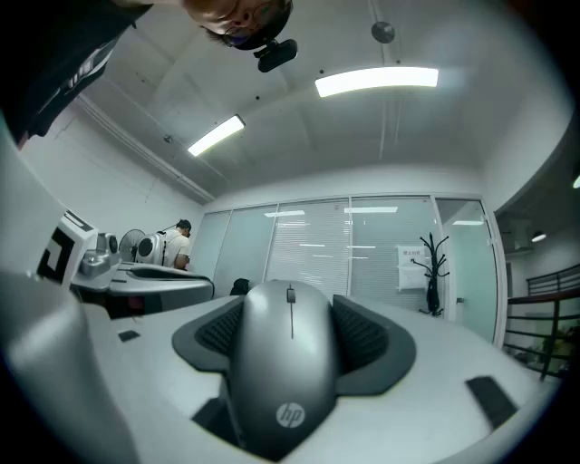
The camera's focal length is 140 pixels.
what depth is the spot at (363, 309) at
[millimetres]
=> 61 millimetres, roughly.
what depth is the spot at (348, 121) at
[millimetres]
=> 1680 millimetres, roughly.
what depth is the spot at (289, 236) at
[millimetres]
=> 1870 millimetres, roughly.
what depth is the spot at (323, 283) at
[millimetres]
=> 1449 millimetres, roughly.
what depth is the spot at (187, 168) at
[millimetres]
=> 2866 millimetres, roughly.
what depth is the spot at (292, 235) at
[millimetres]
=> 1858 millimetres, roughly.
